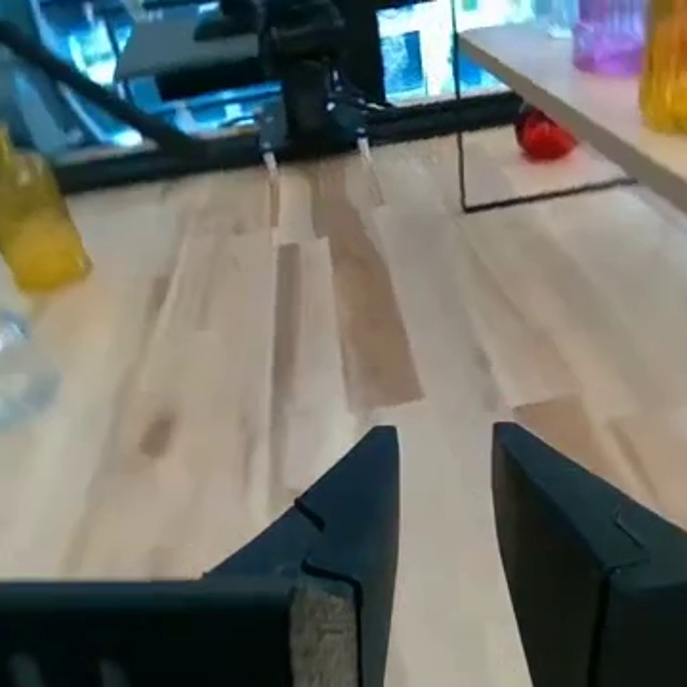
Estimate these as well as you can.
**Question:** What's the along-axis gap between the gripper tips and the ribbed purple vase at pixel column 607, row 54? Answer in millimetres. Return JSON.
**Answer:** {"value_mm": 251}

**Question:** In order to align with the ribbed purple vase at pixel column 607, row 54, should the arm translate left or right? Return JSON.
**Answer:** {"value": "right"}

